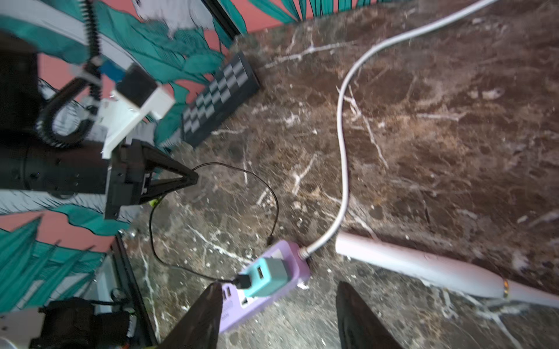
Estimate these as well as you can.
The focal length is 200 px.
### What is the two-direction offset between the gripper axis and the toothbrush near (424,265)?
5.3 inches to the right, 2.4 inches down.

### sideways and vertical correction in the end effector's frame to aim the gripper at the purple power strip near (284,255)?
0.3 inches to the right, 4.1 inches down.

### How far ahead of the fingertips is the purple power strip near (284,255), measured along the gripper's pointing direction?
4.8 inches.

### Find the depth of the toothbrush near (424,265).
7.1 inches.

